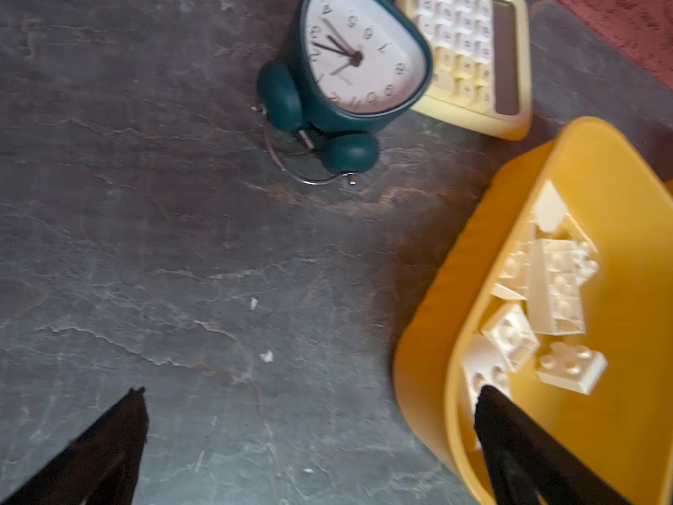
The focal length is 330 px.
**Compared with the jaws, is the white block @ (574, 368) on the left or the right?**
right

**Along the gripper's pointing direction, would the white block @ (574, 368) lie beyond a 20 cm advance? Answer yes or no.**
no

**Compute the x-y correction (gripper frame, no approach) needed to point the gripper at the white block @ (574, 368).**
18.1 cm to the right / 10.3 cm down

